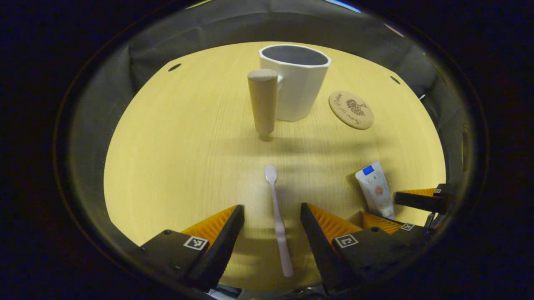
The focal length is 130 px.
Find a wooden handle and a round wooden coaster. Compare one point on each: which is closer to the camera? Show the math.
Wooden handle: at (262, 77), depth: about 7.5 cm
Round wooden coaster: at (351, 108), depth: about 18.2 cm
Compare the depths: 7.5 < 18.2
Answer: wooden handle
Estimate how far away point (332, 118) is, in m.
0.178
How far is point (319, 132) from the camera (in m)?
0.169
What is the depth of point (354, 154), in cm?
15.6
